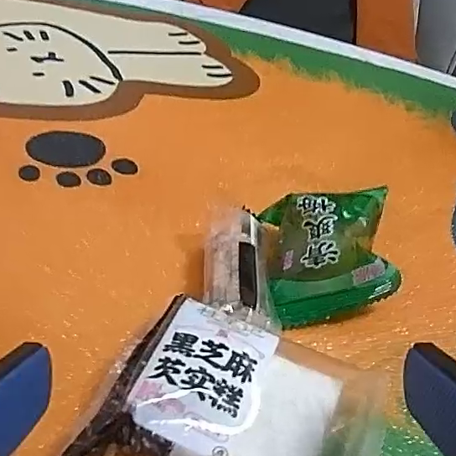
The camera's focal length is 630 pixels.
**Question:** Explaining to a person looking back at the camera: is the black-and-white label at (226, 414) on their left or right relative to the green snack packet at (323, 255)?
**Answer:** right

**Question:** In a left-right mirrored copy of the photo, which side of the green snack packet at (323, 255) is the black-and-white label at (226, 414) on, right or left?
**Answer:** right

